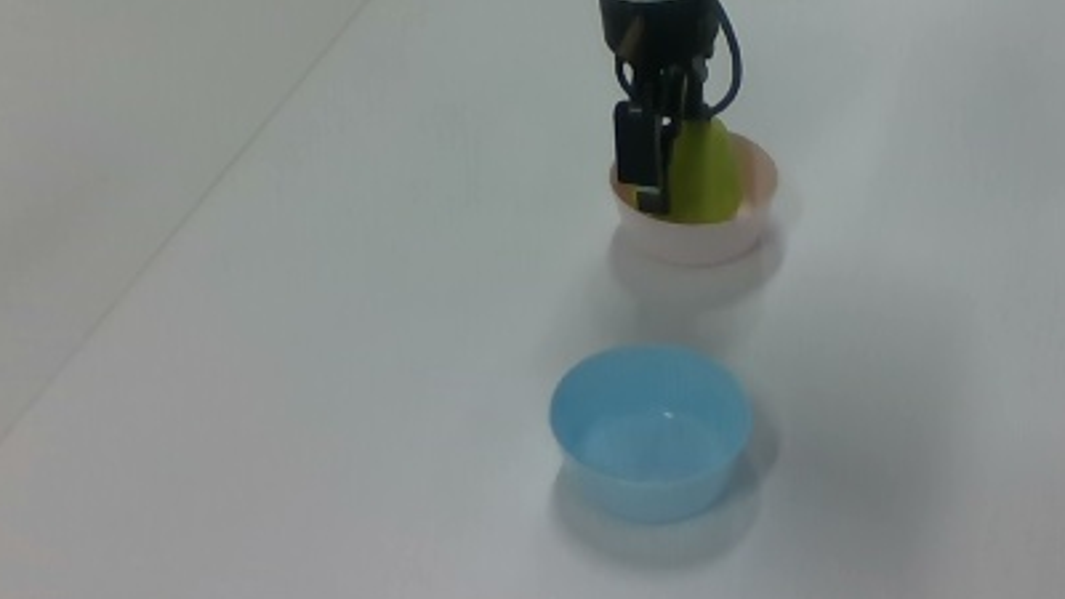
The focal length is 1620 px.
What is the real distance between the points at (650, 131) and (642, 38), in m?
0.06
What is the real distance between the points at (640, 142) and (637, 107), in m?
0.02
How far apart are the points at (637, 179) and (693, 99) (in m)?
0.12
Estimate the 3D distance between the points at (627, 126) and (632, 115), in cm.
0.8
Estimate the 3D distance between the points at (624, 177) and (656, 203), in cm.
4.2
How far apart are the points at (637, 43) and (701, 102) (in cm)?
13.6
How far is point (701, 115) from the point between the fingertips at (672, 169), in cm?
4.7
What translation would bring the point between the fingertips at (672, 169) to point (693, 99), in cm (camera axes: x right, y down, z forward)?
1.6, -4.8, 1.1
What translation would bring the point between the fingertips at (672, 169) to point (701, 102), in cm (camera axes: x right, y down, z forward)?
2.1, -4.6, 1.0
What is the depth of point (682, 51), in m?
1.00
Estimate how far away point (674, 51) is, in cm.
99.7
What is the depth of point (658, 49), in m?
0.99
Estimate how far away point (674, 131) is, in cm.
103.3
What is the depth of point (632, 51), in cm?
100.4
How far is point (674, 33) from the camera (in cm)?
98.8
